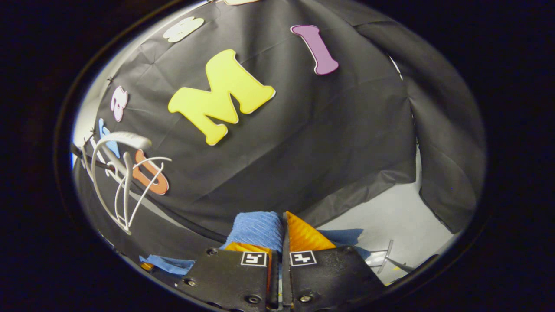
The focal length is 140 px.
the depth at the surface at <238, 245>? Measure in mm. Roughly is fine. roughly 87 millimeters
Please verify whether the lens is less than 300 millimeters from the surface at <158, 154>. no
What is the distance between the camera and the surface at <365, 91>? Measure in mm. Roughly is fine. roughly 459 millimeters
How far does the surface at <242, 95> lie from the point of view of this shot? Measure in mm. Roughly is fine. roughly 424 millimeters
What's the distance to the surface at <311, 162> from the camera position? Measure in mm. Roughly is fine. roughly 678 millimeters
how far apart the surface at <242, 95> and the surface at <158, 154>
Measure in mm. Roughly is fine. roughly 509 millimeters
